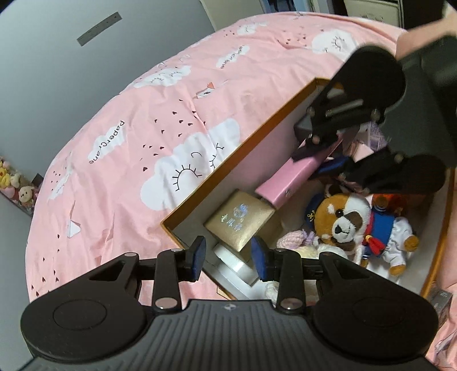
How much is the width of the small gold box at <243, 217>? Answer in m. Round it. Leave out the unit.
0.06
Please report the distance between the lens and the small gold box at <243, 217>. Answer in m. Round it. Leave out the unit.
0.21
